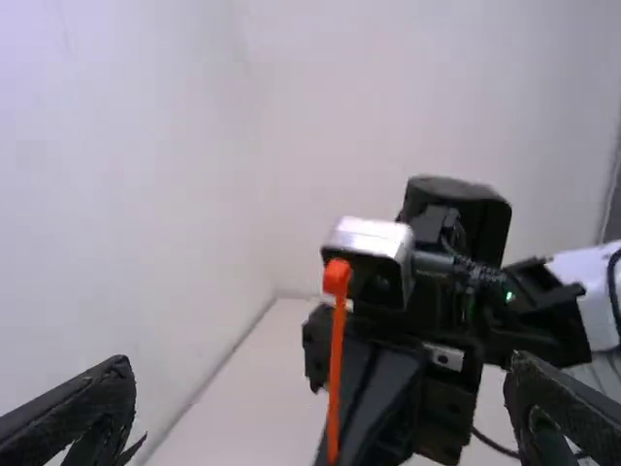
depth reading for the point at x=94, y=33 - 53.3cm
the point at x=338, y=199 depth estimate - 96.1cm
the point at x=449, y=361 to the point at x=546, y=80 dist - 76.3cm
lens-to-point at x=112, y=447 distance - 8.4cm
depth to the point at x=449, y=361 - 19.8cm
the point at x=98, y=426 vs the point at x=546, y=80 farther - the point at x=546, y=80
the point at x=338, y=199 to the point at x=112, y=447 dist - 89.3cm
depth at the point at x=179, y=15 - 70.0cm
